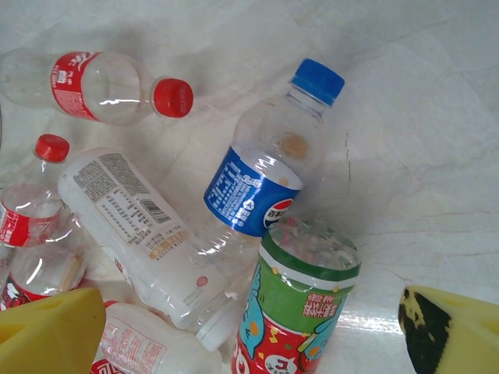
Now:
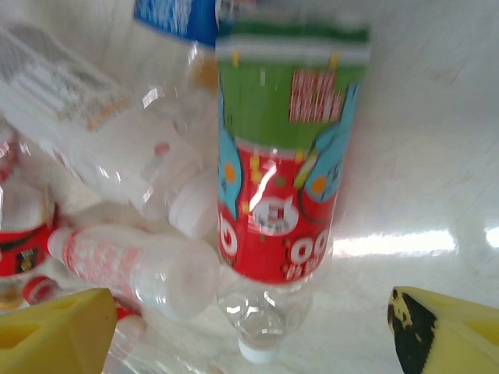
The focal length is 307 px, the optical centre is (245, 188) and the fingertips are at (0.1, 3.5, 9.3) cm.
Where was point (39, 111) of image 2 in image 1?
[114, 230]
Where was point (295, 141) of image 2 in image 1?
[304, 326]
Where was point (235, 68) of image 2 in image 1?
[273, 274]
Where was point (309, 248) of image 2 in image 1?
out of view
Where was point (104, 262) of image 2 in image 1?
[130, 348]
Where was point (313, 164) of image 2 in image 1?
[312, 340]
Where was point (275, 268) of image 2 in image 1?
out of view
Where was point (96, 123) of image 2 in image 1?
[157, 252]
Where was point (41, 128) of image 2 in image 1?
[111, 242]
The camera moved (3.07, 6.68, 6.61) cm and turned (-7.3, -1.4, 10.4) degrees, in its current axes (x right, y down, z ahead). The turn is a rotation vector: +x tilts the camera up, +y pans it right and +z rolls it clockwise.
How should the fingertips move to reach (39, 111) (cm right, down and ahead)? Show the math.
Match in image 1: (114, 230)
Lens distortion: small
Without the rotation = (114, 230) rotated by (7.3, 1.4, -10.4) degrees = (130, 212)
Disparity in y = 212 - 111 = 101 px
Pixels from centre = 212 - 188 = 24 px
Depth = (focal length * move down - pixels from centre * move ahead) / disparity = (307 * 6.68 - 24 * 6.61) / 101 = (2050.76 - 158.64) / 101 = 1892.12 / 101 = 18.7 cm
Right of the camera ≈ -12.7 cm
Down from the camera ≈ -4.7 cm
Offset = (right, down, depth) - fingertips = (-12.7, -4.7, 18.7) - (0.1, 3.5, 9.3) = (-12.8, -8.2, 9.4) cm
Between the fingers? no
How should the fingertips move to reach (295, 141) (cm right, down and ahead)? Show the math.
Match in image 1: (304, 326)
Lens distortion: small
Without the rotation = (304, 326) rotated by (7.3, 1.4, -10.4) degrees = (329, 269)
Disparity in y = 269 - 141 = 128 px
Pixels from centre = 269 - 188 = 81 px
Depth = (focal length * move down - pixels from centre * move ahead) / disparity = (307 * 6.68 - 81 * 6.61) / 128 = (2050.76 - 535.41) / 128 = 1515.35 / 128 = 11.8 cm
Right of the camera = (x - centre x) * depth / focal length = (295 - 245) * 11.8 / 307 = 1.9 cm
Down from the camera = (y - centre y) * depth / focal length = (141 - 188) * 11.8 / 307 = -1.8 cm
Offset = (right, down, depth) - fingertips = (1.9, -1.8, 11.8) - (0.1, 3.5, 9.3) = (1.8, -5.3, 2.5) cm
Between the fingers? no
